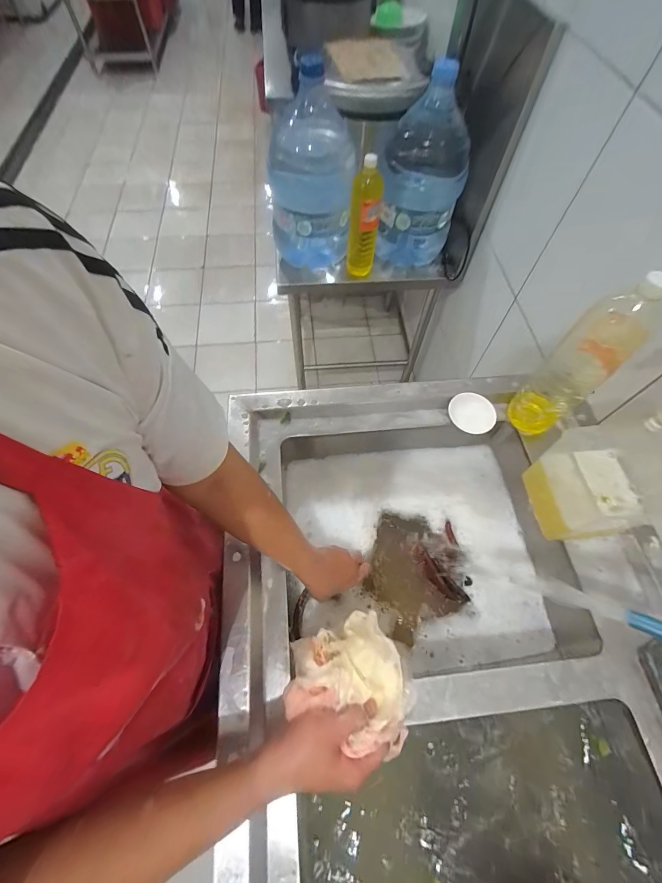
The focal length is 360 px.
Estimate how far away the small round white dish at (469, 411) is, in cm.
70.0
